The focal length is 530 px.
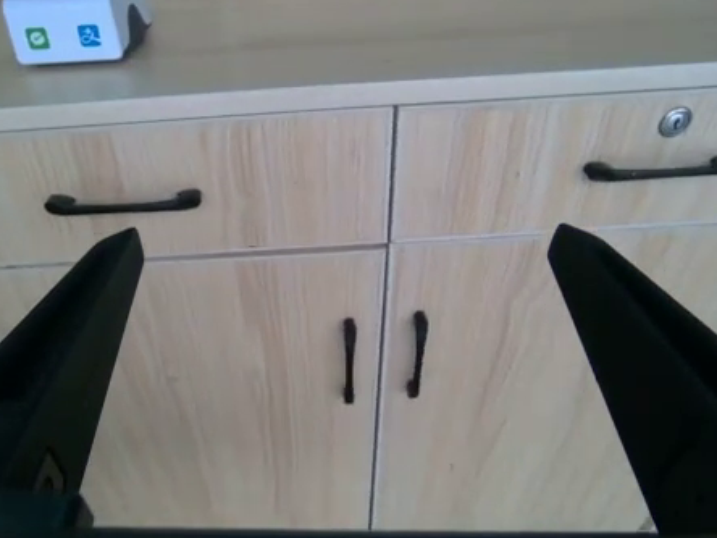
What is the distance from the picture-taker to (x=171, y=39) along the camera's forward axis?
1.598 feet

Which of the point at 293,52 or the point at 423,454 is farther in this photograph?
the point at 423,454

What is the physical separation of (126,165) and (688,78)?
0.47 metres

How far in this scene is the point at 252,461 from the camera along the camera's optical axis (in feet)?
2.45

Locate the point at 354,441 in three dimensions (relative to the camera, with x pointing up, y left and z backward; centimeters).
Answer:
(-24.8, 0.9, -75.1)

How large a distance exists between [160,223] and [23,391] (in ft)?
1.34

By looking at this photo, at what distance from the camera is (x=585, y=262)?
0.12 meters

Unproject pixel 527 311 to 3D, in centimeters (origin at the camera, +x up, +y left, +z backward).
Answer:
(-5.0, -19.4, -63.2)

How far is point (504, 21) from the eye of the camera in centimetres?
53.4

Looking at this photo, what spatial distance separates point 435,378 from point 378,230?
0.856 feet

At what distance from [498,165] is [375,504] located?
0.64m

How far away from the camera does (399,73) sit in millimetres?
423

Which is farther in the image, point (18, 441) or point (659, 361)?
point (659, 361)

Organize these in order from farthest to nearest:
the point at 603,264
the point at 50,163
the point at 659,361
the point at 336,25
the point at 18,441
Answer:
the point at 336,25 > the point at 50,163 > the point at 603,264 > the point at 659,361 > the point at 18,441

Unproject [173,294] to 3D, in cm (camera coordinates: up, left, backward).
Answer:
(-2.7, 19.0, -52.1)

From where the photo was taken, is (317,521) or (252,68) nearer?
(252,68)

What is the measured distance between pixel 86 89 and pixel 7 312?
0.845 feet

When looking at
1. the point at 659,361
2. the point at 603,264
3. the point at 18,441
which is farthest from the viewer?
the point at 603,264

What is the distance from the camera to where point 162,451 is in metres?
0.69

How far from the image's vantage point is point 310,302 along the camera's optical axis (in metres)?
0.56

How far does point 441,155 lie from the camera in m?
0.46

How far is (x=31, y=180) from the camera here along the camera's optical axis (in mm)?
409

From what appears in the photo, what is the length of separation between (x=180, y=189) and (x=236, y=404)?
32.6 centimetres
